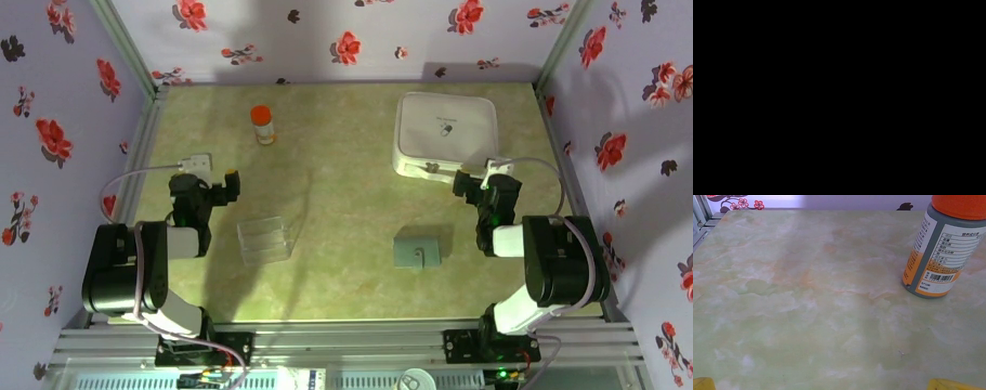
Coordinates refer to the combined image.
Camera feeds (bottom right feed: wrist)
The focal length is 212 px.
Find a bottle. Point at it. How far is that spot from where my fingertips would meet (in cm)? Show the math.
Where the fingertips would meet: at (820, 375), depth ≈ 9.5 cm
Bottle: at (944, 240), depth ≈ 17.8 cm
Forward = object depth − fingertip depth = 17.8 − 9.5 = 8.3 cm
Right of the fingertips ≈ 10.7 cm
Down from the fingertips ≈ -8.9 cm
Straight-line distance = √(forward² + right² + down²) = √(8.3² + 10.7² + (-8.9)²) = 16.2 cm
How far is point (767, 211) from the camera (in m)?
0.39
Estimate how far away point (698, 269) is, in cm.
28.2
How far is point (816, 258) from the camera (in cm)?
28.7
